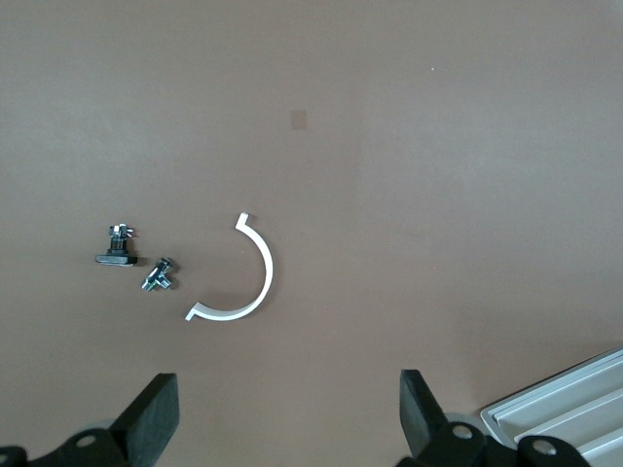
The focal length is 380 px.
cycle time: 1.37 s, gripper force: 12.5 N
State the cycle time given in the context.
1.37 s
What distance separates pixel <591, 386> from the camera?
59.0 centimeters
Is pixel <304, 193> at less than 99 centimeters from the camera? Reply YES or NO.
YES
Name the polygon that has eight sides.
An octagon
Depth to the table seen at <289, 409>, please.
63.7 centimeters
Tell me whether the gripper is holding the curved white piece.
No, the curved white piece is lying on the surface away from the gripper.
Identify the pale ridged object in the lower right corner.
It looks like part of a light-coloured tray or container.
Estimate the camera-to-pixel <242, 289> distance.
61.1 centimeters
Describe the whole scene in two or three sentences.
A plain brownish-grey surface holds a curved white piece and two small dark parts with shiny bits. Two black gripper fingers reach in from the bottom edge. Part of a pale ridged tray or container is visible in the lower right corner.
